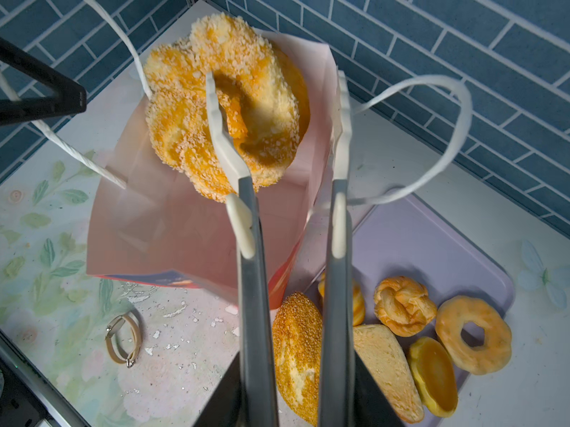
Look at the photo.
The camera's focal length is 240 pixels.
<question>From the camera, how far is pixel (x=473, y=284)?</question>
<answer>Approximately 16.0 inches.</answer>
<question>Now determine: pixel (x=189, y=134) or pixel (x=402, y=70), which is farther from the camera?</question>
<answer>That would be pixel (x=402, y=70).</answer>
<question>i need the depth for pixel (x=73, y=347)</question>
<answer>I'd say 15.5 inches.</answer>
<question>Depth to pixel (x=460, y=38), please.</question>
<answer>About 13.4 inches.</answer>
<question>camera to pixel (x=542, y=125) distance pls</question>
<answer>Around 13.7 inches.</answer>
